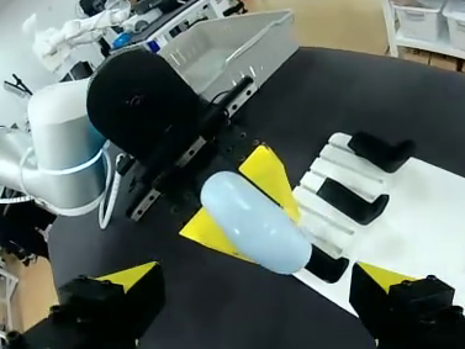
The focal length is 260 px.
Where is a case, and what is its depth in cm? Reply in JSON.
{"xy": [254, 220], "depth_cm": 9.9}
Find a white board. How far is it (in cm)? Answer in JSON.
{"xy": [440, 234], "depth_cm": 18.2}
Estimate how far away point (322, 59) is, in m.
0.403
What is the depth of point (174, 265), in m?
0.283
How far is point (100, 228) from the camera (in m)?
0.381
